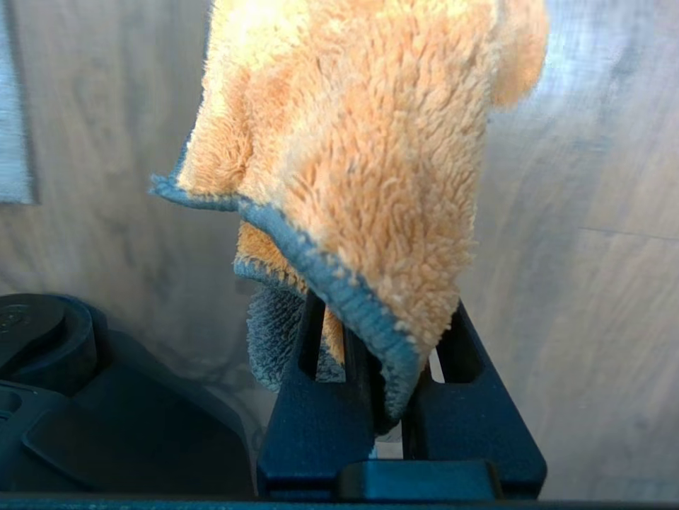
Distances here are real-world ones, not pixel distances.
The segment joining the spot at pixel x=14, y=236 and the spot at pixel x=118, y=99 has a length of 20 cm.
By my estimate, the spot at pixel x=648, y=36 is 36 cm from the camera.
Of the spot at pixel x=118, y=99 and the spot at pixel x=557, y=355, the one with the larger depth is the spot at pixel x=557, y=355.
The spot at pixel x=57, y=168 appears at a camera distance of 44 cm.
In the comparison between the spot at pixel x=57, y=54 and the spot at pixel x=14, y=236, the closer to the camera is the spot at pixel x=57, y=54.
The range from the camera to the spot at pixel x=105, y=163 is 44 cm.
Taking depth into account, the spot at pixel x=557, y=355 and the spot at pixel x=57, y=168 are 55 cm apart.
